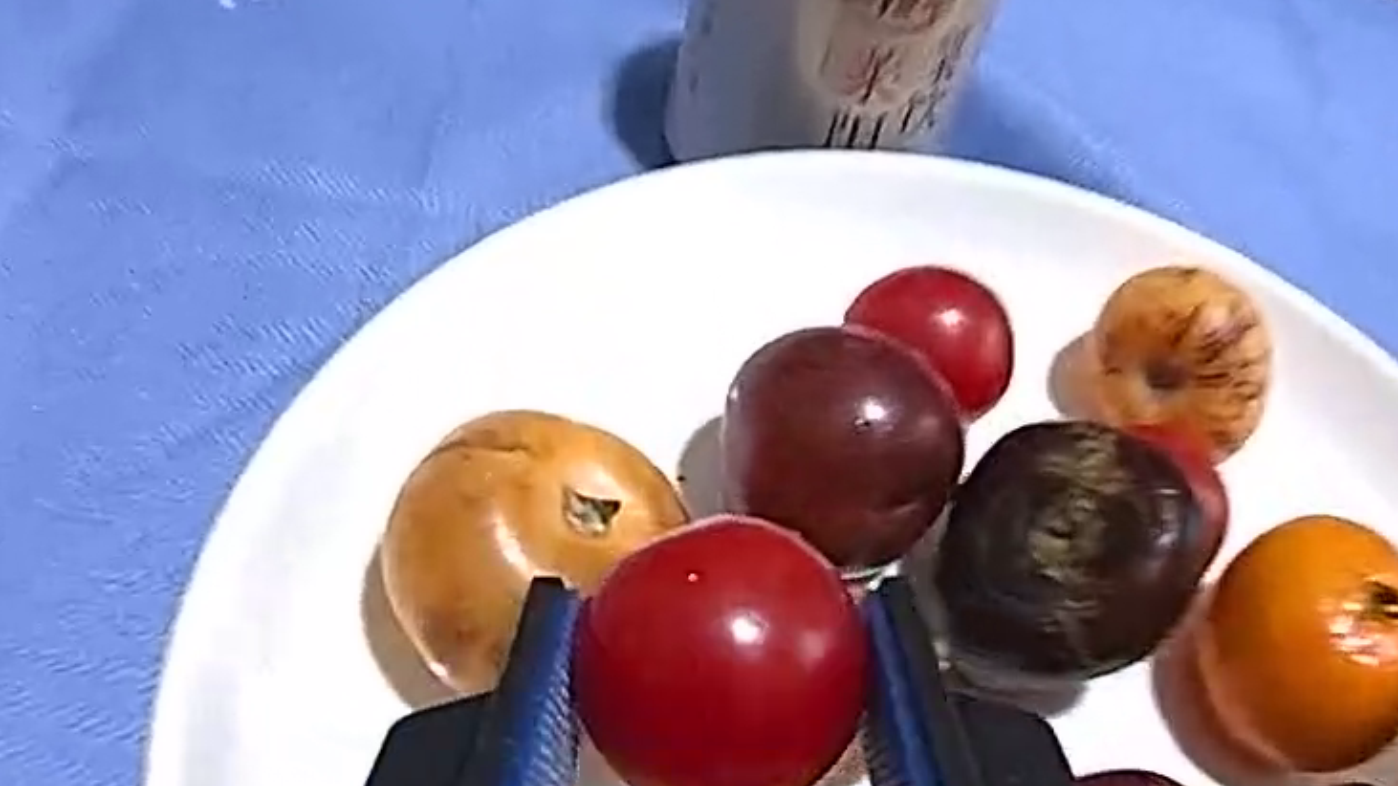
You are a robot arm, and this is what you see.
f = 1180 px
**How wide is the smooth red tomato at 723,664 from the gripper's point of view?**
about 1.2 inches

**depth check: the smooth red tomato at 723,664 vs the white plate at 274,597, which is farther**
the white plate

